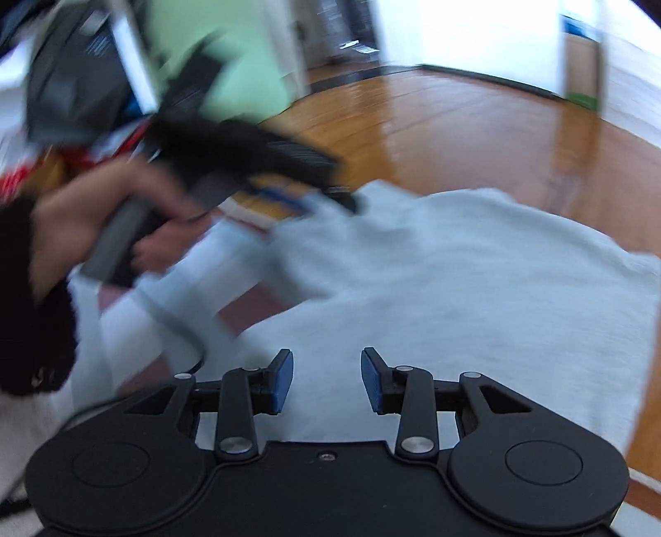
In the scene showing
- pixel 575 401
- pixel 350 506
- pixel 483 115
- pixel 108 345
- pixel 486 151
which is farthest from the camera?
pixel 483 115

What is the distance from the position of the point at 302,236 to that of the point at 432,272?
153mm

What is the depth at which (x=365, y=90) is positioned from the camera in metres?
0.881

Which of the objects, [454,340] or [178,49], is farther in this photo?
[178,49]

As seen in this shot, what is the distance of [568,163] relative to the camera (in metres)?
0.397

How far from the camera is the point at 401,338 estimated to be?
235 millimetres

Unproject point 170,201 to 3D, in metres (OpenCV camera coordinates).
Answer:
(-0.096, -0.055, 0.170)

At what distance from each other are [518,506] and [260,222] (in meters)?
0.413

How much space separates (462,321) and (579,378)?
0.118m

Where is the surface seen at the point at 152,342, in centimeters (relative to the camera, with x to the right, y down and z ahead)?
(-18.7, 5.6, 29.7)

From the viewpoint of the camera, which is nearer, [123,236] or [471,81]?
[123,236]

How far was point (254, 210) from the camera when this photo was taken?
0.436 metres

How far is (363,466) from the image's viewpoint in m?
0.053

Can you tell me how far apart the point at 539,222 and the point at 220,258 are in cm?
39.5

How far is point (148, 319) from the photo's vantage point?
1.058 feet

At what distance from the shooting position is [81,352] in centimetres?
30.7

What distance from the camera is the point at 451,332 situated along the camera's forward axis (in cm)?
23.3

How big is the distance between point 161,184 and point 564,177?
1.794 feet

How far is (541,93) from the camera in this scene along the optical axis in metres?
0.717

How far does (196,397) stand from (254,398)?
0.018 metres

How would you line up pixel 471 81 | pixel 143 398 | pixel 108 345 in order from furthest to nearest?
pixel 471 81
pixel 108 345
pixel 143 398

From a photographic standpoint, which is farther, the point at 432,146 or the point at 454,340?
the point at 432,146

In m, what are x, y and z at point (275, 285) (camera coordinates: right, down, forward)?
(-0.051, -0.006, 0.319)
